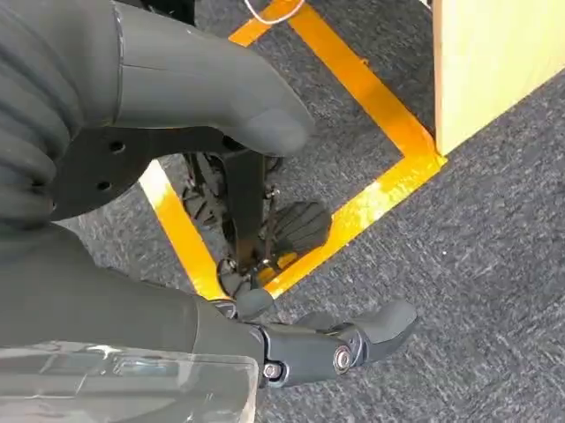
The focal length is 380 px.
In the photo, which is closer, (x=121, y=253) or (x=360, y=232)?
(x=360, y=232)

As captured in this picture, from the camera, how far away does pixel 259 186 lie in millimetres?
467

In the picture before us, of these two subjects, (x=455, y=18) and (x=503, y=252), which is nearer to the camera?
(x=455, y=18)

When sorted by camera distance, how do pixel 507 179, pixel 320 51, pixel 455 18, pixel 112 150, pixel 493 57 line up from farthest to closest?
pixel 320 51 > pixel 507 179 > pixel 493 57 > pixel 455 18 > pixel 112 150

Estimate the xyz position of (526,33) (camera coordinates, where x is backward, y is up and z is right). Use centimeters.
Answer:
(-48.7, 24.2, 33.0)

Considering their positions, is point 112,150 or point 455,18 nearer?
point 112,150

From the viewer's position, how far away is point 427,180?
2.213ft

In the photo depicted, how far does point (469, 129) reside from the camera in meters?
0.641

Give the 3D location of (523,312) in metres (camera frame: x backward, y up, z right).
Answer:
(-0.563, -0.158, 0.376)

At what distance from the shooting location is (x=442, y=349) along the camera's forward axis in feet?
1.927

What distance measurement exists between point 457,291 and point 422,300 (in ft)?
0.193

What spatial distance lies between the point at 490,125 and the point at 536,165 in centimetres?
10.6

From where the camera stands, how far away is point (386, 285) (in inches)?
25.48

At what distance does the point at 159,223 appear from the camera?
850mm

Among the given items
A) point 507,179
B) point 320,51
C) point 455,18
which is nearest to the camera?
point 455,18

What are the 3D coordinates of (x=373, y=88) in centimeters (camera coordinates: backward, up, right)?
(-76.7, 25.1, 18.7)

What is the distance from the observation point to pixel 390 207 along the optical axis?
0.684m

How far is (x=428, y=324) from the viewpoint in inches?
23.84

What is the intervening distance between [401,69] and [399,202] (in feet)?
0.939

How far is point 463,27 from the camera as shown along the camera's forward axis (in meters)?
0.409

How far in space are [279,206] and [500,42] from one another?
46.1 cm

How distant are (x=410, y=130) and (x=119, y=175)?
1.923 feet

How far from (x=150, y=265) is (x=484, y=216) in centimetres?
66.0
